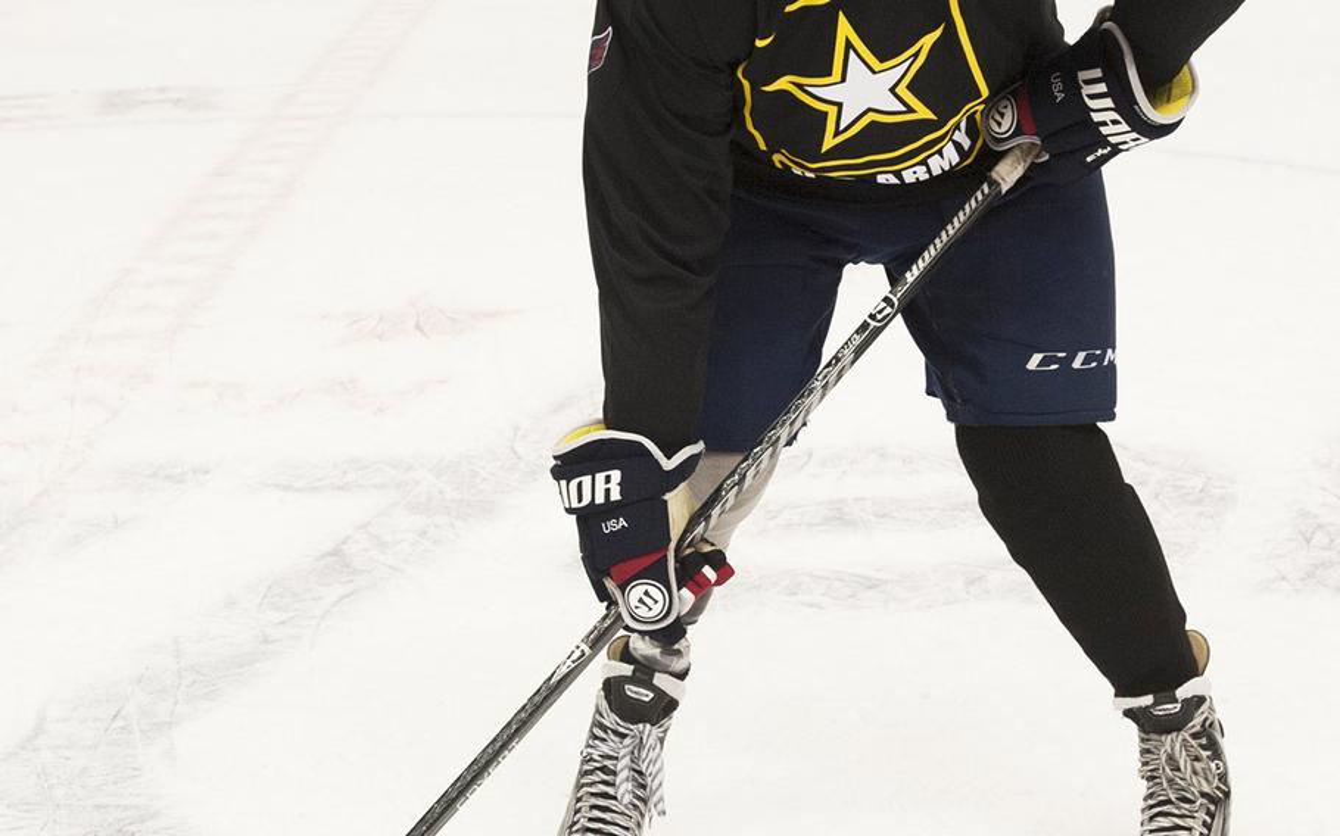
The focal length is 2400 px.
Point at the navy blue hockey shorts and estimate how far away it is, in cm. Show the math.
Location: (959, 320)
Edge pixels: (717, 314), (1112, 302)
Apparent size = √((1112 - 717)² + (314 - 302)²) = 395 px
Real size ≈ 50.6 cm
Depth = focal length × real size / apparent size = 2400 × 50.6 / 395 = 307.4 cm
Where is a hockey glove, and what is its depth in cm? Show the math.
Location: (635, 526)
Edge pixels: (592, 424), (682, 636)
Apparent size = √((682 - 592)² + (636 - 424)²) = 230 px
Real size ≈ 28.6 cm
Depth = focal length × real size / apparent size = 2400 × 28.6 / 230 = 298.4 cm
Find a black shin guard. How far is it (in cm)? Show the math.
Location: (1084, 548)
Edge pixels: (1005, 427), (1175, 686)
Apparent size = √((1175 - 1005)² + (686 - 427)²) = 310 px
Real size ≈ 39.9 cm
Depth = focal length × real size / apparent size = 2400 × 39.9 / 310 = 308.9 cm
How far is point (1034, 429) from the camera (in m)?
3.061
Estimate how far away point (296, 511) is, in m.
4.103
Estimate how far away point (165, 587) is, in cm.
386.2
